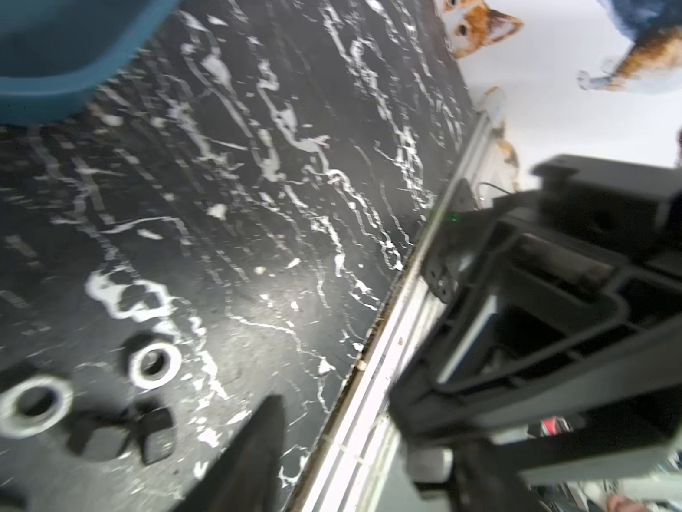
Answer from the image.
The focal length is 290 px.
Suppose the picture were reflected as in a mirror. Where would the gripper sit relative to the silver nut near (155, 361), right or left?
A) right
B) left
B

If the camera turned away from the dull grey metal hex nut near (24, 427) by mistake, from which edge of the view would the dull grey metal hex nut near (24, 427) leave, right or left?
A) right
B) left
B

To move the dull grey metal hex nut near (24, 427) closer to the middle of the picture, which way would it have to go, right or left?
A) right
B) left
A

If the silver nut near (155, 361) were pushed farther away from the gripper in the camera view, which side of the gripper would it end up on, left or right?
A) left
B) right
A

